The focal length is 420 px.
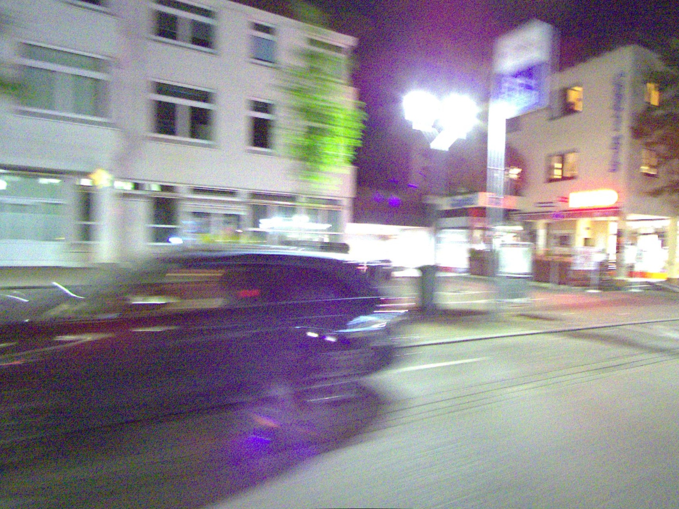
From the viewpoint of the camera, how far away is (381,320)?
4370 mm

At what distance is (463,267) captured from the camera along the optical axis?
2209 centimetres

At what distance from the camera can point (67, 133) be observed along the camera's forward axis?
14.9m

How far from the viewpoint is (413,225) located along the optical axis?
25788 mm

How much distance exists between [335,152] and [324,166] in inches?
11.7

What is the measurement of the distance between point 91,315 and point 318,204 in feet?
58.4

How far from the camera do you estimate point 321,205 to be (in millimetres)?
20680

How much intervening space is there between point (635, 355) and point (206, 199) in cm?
1614

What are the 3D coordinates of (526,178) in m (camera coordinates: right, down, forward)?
(9.91, -3.86, 21.62)

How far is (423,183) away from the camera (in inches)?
962

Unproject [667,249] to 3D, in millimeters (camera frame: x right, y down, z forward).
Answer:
(15712, -231, 19083)

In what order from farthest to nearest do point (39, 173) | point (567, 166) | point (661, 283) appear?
point (567, 166)
point (661, 283)
point (39, 173)

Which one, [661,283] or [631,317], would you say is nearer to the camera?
[631,317]

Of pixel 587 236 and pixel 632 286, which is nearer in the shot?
pixel 632 286

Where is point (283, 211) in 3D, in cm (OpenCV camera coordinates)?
(-278, -210, 2126)

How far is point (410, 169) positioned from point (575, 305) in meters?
21.7

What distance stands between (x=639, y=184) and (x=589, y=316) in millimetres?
11887

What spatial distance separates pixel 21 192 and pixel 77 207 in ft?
5.62

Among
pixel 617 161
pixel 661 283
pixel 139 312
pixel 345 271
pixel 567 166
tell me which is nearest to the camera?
pixel 139 312

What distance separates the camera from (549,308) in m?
10.3

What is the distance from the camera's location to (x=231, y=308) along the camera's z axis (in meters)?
3.61

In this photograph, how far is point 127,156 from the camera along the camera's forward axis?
1684 centimetres

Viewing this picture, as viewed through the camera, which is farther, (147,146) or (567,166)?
(567,166)
